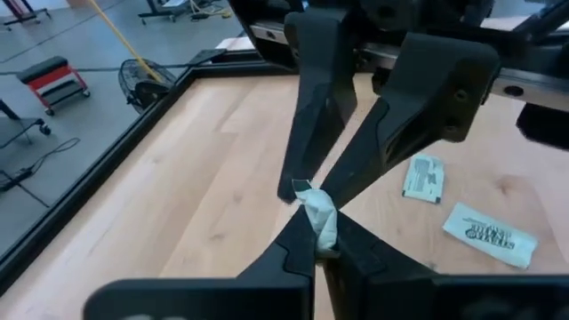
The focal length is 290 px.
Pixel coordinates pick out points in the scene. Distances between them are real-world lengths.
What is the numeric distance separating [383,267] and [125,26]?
5.201 meters

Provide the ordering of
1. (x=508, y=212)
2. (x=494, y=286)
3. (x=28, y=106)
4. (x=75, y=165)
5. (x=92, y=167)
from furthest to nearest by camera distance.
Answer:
(x=28, y=106) → (x=75, y=165) → (x=92, y=167) → (x=508, y=212) → (x=494, y=286)

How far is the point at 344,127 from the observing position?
0.489 ft

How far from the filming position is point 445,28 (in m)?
0.112

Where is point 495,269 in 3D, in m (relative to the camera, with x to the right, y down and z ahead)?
(0.161, 0.082, 0.220)

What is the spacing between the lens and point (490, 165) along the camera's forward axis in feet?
0.950

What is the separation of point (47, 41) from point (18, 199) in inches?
145.39

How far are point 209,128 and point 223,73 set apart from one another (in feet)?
0.513

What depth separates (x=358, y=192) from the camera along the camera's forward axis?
11.7cm

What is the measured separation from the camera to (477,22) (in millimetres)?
118

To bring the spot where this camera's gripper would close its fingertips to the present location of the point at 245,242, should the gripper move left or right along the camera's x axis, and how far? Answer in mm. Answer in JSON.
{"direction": "left", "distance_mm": 50}

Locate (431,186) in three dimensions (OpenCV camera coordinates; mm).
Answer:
(144, 23, 284)

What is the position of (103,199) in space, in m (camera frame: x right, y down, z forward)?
(-0.230, 0.046, 0.359)

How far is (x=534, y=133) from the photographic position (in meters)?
0.125

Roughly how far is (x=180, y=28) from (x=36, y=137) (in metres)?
2.109

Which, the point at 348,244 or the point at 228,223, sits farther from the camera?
the point at 228,223

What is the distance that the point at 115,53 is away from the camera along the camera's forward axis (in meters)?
3.435

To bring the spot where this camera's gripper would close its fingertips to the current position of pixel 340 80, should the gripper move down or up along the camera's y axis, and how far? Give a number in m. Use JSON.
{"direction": "up", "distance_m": 0.057}

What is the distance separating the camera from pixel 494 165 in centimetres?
28.8

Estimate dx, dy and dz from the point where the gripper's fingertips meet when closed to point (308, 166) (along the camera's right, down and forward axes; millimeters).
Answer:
(0, -18, 15)

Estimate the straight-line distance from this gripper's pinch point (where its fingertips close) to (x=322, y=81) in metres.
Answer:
0.056

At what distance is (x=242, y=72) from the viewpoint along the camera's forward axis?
1.710 ft

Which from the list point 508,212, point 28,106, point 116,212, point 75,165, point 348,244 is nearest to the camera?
point 348,244

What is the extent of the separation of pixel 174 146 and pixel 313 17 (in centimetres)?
34.0

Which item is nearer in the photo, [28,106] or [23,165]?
[23,165]

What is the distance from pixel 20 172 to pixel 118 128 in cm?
69.0

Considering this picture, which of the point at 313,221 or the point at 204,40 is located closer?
the point at 313,221
